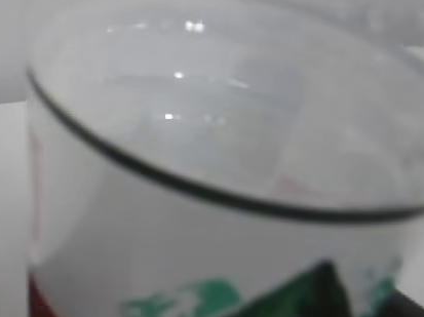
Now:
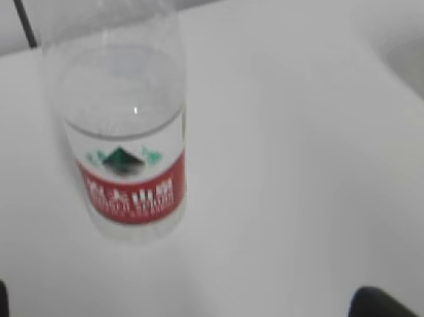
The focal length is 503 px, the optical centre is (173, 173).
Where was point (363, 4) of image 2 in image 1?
[373, 104]
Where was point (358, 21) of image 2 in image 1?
[378, 120]
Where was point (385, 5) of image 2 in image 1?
[399, 107]
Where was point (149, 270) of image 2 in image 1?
out of view
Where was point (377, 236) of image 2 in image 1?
out of view
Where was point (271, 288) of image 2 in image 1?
out of view
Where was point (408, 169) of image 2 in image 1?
out of view
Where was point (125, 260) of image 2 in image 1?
out of view
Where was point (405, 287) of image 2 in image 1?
out of view
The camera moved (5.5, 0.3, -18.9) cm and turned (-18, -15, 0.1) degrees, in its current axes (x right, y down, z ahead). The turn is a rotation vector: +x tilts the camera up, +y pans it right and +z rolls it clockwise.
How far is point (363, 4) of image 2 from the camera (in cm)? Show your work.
Match in image 1: (373, 104)
Lens distortion: small
Corrected for the turn = (373, 104) rotated by (18, 15, -0.1) degrees = (584, -100)
Shift in x = 584 - 363 = 221 px
Pixels from centre = 584 - 173 = 411 px
Depth = (focal length · move right - pixels from centre · move ahead) / shift = (503 · 5.5 - 411 · (-18.9)) / 221 = (2766.5 - (-7767.9)) / 221 = 10534.4 / 221 = 47.7 cm
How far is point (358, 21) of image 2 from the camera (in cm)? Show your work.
Match in image 1: (378, 120)
Lens distortion: small
Corrected for the turn = (378, 120) rotated by (18, 15, -0.1) degrees = (587, -78)
Shift in x = 587 - 358 = 229 px
Pixels from centre = 587 - 173 = 414 px
Depth = (focal length · move right - pixels from centre · move ahead) / shift = (503 · 5.5 - 414 · (-18.9)) / 229 = (2766.5 - (-7824.6)) / 229 = 10591.1 / 229 = 46.2 cm
